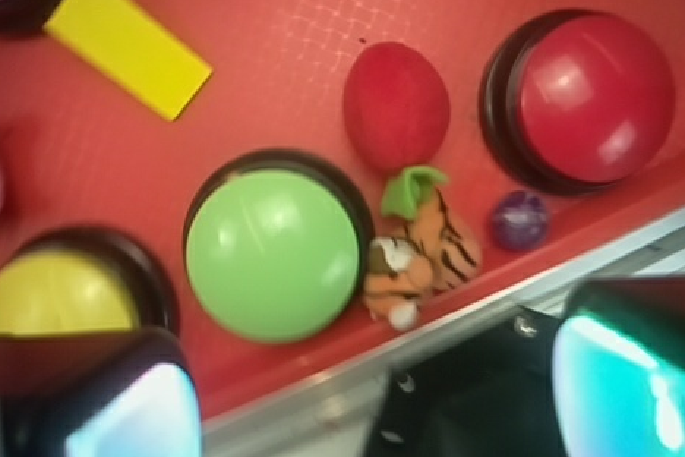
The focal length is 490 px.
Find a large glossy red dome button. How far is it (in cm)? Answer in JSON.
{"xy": [596, 104], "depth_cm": 20.2}
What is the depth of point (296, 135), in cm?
22.9
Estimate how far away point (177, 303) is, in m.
0.229
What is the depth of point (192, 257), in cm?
19.8
